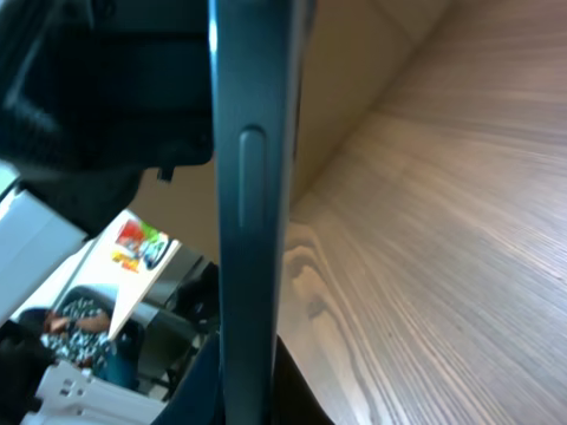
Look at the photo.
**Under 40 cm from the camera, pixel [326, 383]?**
no

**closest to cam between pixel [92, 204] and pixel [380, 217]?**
pixel [92, 204]

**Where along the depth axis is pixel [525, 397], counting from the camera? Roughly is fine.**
37 cm

